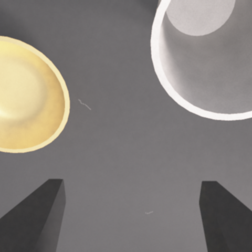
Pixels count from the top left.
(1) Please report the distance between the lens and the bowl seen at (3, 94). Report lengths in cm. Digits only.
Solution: 24.2
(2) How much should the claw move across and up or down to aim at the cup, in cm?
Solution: 5.8 to the right, 4.9 up
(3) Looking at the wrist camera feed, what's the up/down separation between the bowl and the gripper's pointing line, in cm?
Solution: 0.6 up
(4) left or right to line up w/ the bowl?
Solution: left
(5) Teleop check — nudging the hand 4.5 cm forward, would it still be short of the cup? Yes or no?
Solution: yes
